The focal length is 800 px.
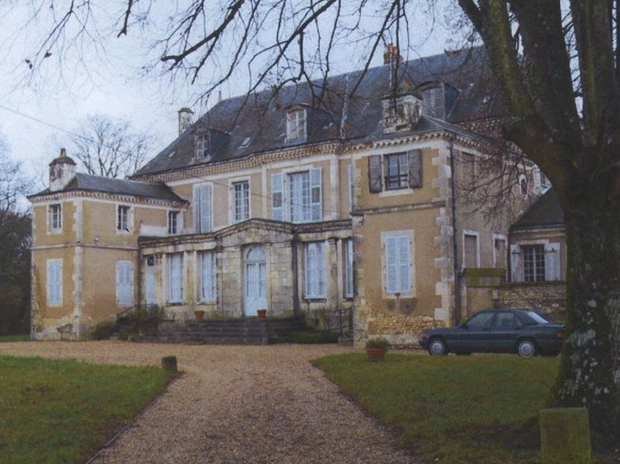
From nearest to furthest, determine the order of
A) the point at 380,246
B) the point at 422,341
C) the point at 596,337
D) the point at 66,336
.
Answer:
the point at 596,337 → the point at 422,341 → the point at 380,246 → the point at 66,336

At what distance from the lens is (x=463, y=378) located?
43.2 feet

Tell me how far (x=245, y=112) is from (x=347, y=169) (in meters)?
7.91

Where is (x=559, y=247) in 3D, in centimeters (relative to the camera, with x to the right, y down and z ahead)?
(829, 50, 2645)

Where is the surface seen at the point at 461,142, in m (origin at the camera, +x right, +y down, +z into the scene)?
(4.64, -2.72, 24.46)

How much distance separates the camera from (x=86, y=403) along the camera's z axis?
10.8m

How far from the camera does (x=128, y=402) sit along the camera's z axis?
36.5ft

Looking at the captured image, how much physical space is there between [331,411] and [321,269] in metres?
18.1

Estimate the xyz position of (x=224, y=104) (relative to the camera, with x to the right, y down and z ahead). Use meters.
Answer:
(-3.98, -5.89, 37.14)

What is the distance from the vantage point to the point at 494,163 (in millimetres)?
12850

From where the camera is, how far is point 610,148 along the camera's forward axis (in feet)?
23.1

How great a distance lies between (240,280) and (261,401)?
18.9m

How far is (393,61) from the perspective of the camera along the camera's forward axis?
1082 cm

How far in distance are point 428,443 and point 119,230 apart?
27.2 meters

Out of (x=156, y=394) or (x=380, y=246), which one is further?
(x=380, y=246)

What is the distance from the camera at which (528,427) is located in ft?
25.3

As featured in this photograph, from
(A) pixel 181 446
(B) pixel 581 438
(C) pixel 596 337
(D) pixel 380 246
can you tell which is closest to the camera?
(B) pixel 581 438

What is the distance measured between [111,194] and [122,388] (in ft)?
69.6

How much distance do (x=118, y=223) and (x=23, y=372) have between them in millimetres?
18737

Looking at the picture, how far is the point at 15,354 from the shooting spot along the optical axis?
71.8 feet

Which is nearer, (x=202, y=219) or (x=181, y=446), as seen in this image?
(x=181, y=446)

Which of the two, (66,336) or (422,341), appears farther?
(66,336)

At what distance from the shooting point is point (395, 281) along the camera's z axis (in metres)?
23.9
